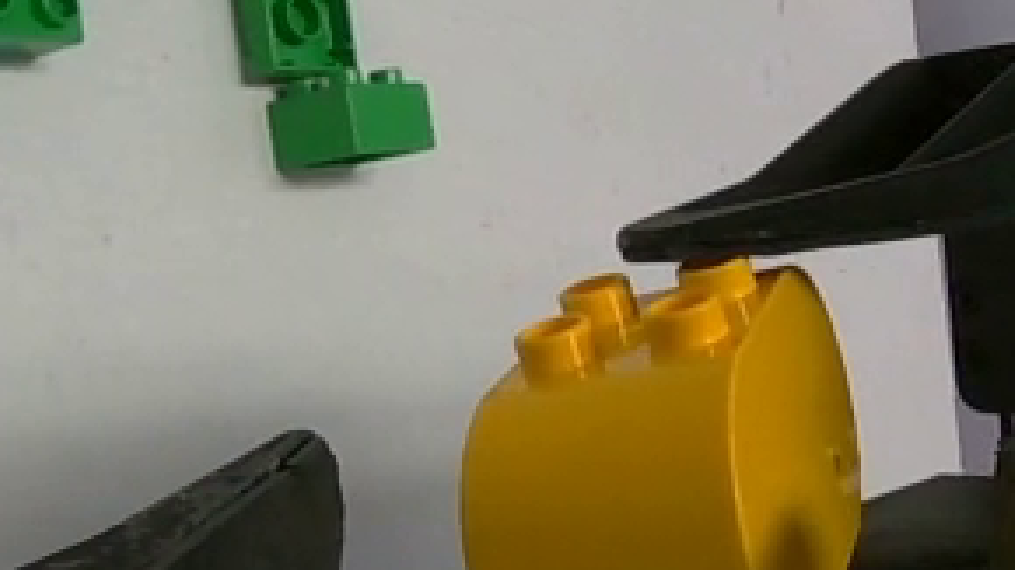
Operator: Is the width of the green square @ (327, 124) under 1.6 in?
Robot: yes
Operator: Considering only horizontal position, should the green square be moved right or left to be centred in the frame?
Robot: right
